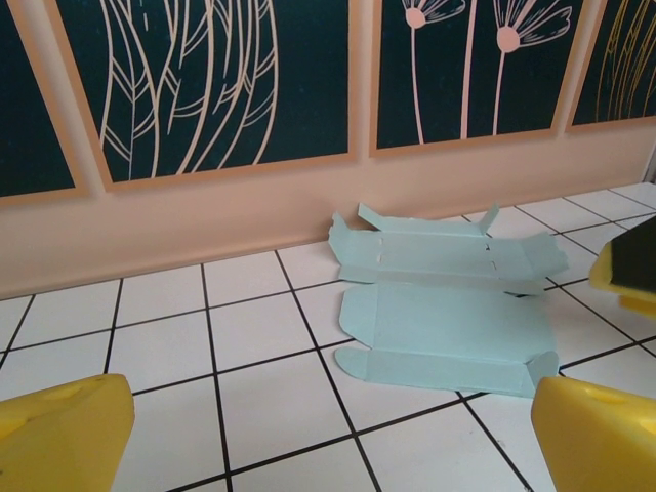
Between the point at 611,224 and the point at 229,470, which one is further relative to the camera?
the point at 611,224

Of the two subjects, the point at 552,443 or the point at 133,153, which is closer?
the point at 552,443

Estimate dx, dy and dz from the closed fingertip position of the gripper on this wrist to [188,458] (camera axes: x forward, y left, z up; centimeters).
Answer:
(21.2, 10.6, -12.6)

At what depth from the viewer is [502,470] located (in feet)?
0.957

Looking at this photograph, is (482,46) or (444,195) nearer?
(482,46)

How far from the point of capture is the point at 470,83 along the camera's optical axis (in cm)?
57.4

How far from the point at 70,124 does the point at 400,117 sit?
0.410 meters

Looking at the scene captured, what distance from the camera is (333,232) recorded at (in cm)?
56.8

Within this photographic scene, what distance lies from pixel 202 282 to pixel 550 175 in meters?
0.604

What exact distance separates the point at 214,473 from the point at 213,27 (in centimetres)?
44.0

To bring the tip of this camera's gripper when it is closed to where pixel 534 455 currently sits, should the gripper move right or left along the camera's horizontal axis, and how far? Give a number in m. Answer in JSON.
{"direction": "right", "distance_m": 0.155}

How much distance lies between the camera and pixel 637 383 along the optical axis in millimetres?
354

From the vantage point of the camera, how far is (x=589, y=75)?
2.058 feet

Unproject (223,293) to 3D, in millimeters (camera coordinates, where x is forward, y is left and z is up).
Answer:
(482, 121, -54)

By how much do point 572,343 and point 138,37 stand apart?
0.550 metres

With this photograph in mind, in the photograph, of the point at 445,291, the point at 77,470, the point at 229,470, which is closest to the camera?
the point at 77,470

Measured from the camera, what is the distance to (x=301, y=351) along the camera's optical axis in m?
0.400

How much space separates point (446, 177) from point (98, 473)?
2.046 ft

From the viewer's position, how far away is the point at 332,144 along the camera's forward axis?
55.6 centimetres

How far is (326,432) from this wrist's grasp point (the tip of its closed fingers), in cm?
25.5

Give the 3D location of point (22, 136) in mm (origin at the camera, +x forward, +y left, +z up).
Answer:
(444, 336, 123)

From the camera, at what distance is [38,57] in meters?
0.415

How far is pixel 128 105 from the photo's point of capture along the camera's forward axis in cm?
46.0

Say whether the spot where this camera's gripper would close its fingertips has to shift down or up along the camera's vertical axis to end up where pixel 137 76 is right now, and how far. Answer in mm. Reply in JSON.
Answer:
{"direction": "up", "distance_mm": 226}

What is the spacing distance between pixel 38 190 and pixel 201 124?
0.674 ft

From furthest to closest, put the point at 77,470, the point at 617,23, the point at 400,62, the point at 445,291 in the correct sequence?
the point at 617,23 → the point at 400,62 → the point at 445,291 → the point at 77,470

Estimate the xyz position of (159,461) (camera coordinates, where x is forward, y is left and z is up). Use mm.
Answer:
(304, 126, -162)
